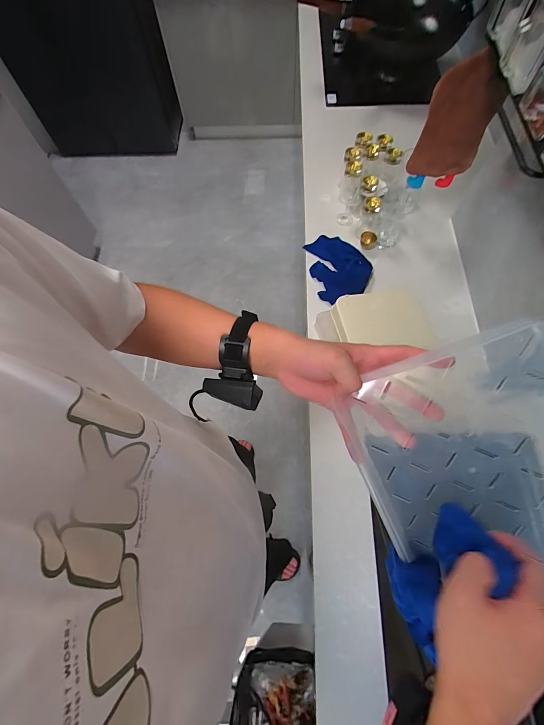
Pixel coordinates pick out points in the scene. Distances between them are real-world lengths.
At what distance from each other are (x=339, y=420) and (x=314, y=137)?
131.1cm

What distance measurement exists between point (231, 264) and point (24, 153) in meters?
0.966

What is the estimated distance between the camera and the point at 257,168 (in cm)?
199.9

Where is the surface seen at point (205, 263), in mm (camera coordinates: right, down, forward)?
(-363, -545, 1781)

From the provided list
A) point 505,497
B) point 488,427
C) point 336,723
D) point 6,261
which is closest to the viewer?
point 6,261

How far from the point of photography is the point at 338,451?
0.673 m

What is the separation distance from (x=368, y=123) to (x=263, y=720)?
1.664 meters

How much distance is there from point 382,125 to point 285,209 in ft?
2.579

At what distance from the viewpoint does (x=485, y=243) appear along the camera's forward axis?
2.576 ft

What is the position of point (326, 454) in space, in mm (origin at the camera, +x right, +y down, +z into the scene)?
(113, 192, 676)

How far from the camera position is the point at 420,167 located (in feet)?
2.402

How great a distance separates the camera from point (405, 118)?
108.2cm

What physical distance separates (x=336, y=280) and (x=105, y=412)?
695mm

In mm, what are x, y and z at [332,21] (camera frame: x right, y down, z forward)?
(192, -1079, 1028)

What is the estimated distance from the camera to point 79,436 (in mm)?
213

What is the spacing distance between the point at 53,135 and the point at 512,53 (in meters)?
2.456

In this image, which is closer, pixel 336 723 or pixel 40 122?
pixel 336 723

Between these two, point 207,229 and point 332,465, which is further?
point 207,229

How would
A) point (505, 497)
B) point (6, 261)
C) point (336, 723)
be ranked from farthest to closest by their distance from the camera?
point (336, 723), point (505, 497), point (6, 261)

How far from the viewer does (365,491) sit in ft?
2.118

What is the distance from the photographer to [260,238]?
185.0cm

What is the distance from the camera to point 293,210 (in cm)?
183.0

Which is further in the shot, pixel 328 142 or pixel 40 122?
pixel 40 122
